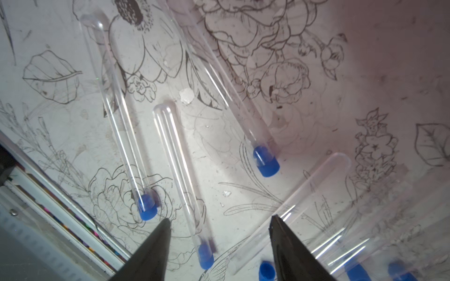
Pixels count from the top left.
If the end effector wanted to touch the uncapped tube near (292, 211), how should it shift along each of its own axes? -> right: 6.3 cm, down: 3.0 cm, forward: 3.7 cm
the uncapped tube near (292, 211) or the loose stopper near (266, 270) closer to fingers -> the uncapped tube
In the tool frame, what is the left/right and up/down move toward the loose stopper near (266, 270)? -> right: 4.6 cm, down: 9.9 cm
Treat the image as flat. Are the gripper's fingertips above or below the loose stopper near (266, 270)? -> above
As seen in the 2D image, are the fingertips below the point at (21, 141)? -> yes
